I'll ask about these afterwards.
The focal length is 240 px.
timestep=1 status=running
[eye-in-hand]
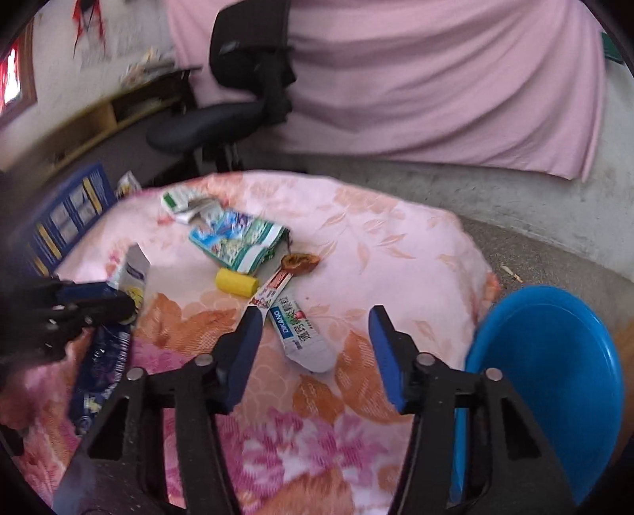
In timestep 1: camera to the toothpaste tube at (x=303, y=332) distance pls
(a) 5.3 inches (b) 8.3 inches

(a) 5.3 inches

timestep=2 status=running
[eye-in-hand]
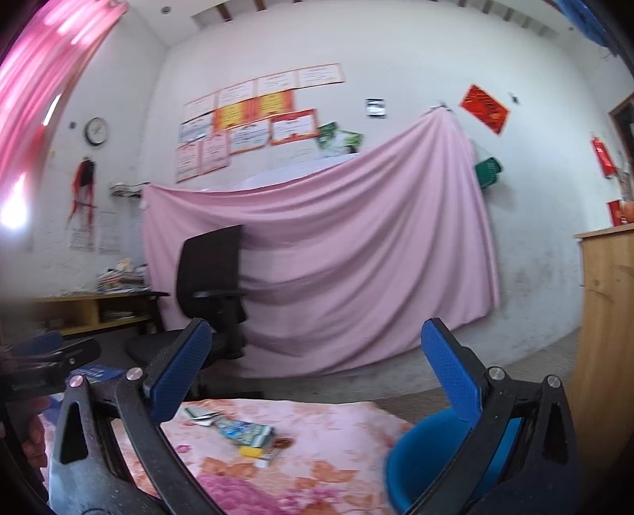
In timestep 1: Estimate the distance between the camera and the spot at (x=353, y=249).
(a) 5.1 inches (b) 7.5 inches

(b) 7.5 inches

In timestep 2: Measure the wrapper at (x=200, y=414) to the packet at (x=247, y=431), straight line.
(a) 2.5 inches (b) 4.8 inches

(b) 4.8 inches

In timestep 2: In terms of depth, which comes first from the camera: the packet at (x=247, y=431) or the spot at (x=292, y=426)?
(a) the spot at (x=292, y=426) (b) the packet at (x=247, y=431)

(b) the packet at (x=247, y=431)

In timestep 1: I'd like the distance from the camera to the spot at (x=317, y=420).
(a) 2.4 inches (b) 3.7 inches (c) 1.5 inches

(b) 3.7 inches

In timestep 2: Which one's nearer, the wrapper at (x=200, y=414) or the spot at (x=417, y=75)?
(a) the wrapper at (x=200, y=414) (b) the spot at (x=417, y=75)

(a) the wrapper at (x=200, y=414)

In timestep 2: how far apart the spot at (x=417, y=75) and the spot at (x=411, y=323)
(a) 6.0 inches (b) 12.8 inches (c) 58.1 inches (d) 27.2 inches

(c) 58.1 inches

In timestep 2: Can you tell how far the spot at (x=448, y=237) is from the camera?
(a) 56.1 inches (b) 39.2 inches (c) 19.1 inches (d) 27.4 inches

(b) 39.2 inches

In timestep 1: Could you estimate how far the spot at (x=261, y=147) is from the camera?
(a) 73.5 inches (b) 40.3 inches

(b) 40.3 inches

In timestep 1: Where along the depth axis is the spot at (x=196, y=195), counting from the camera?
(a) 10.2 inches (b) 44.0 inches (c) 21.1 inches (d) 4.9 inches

(a) 10.2 inches

